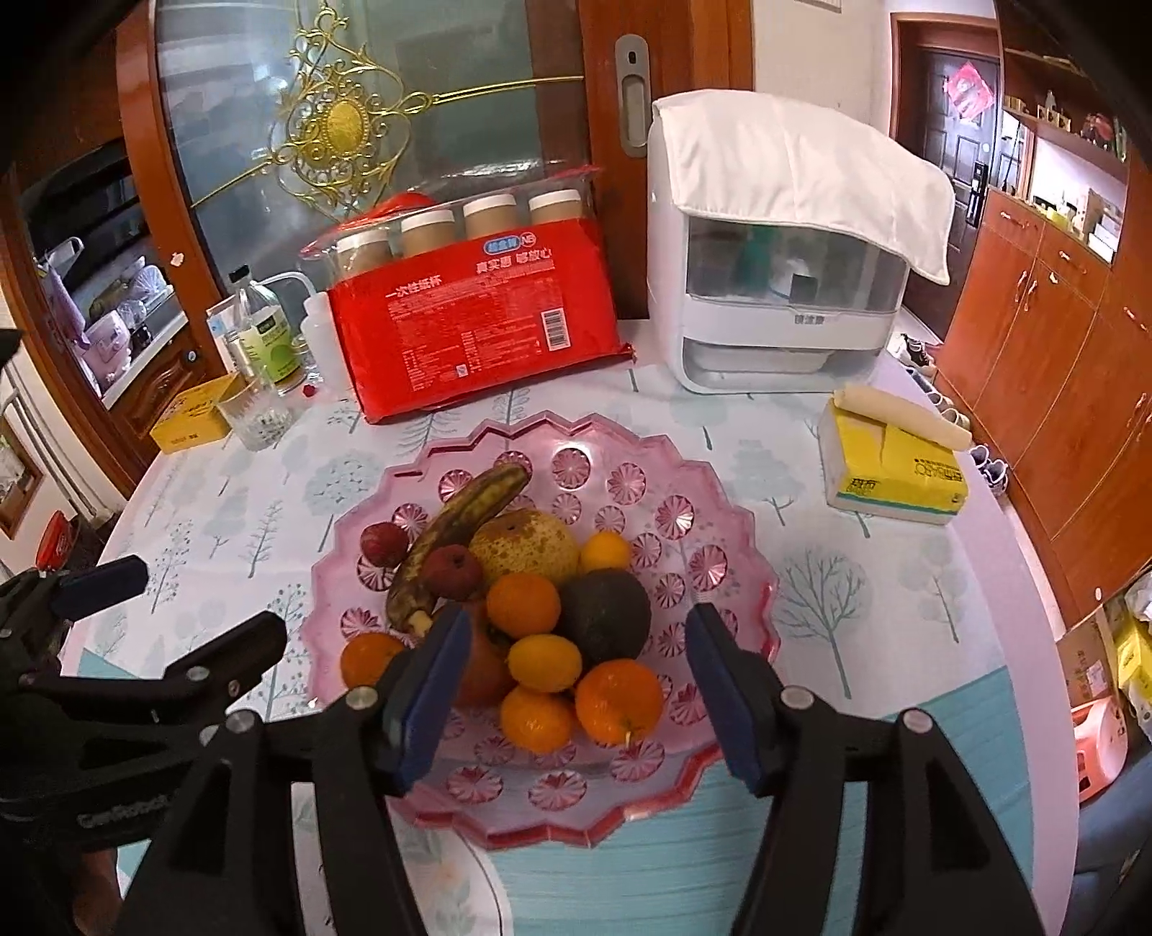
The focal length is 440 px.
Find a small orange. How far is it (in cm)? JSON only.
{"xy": [543, 659], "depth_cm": 20.6}
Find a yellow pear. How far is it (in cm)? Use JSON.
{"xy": [532, 543], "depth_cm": 25.8}
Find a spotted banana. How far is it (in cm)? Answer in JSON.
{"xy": [460, 525], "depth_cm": 28.0}
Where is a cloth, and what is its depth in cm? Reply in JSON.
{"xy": [792, 168], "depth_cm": 23.6}
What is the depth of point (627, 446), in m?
0.306
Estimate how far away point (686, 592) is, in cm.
26.4
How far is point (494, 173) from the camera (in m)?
0.434
